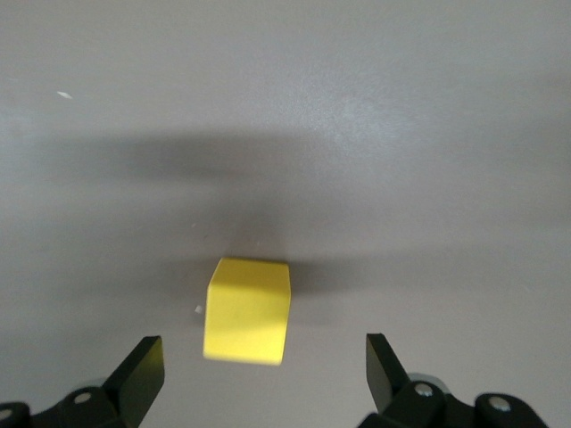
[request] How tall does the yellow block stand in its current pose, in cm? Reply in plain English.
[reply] Its top is 5 centimeters up.
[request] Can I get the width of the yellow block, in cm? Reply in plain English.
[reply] Close to 5 centimeters.
